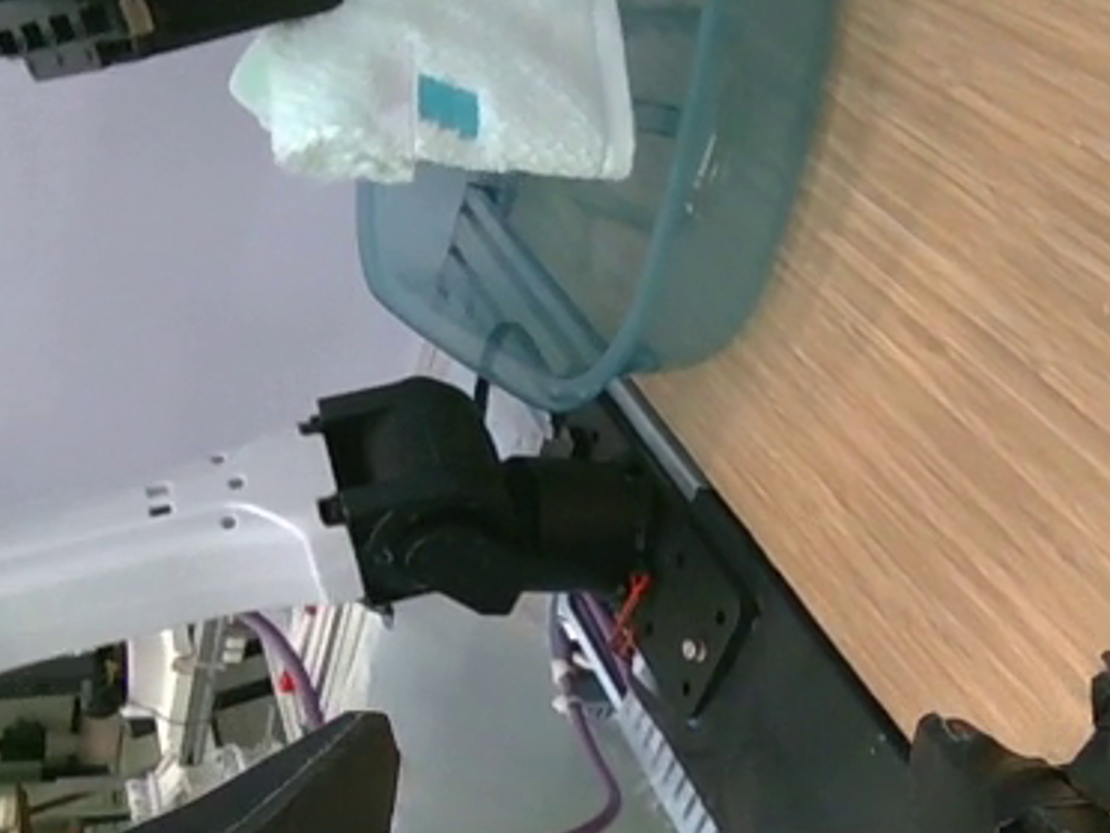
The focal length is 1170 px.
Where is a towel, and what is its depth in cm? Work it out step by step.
Pixel: (469, 52)
Opposite edges: (270, 26), (619, 26)
Size in pixels = 619 - 270 = 349 px
Actual size ≈ 11.7 cm
Depth = focal length * actual size / size in pixels = 1170 * 11.7 / 349 = 39.2 cm
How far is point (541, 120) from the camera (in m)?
0.403
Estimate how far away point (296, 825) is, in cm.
11.0
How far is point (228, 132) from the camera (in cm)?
66.4
